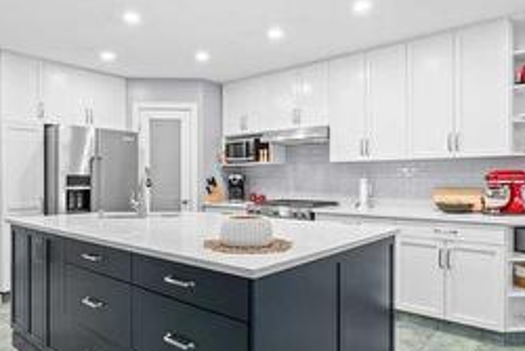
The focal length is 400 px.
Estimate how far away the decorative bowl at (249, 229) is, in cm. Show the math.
Edges: (219, 231), (272, 231)
Real span ≈ 21.9 cm
Span in the image = 272 - 219 = 53 px
Distance = focal length · real span / span in the image = 400 · 21.9 / 53 = 165.3 cm
